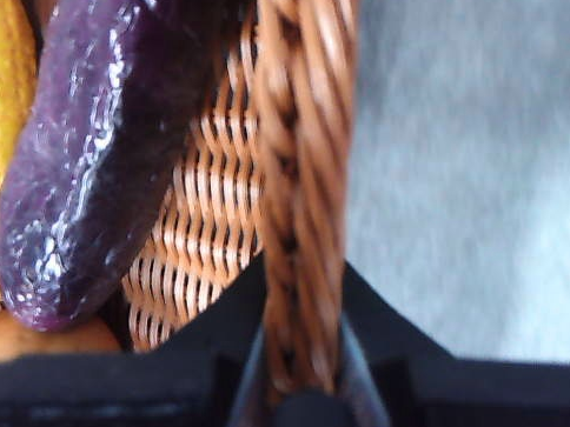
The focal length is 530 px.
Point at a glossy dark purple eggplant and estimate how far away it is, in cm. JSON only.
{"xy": [134, 24], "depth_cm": 13.0}
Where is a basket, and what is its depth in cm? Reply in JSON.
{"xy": [273, 164], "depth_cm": 8.8}
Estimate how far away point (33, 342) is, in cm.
16.7
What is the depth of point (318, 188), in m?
0.086
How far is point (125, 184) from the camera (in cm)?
14.9
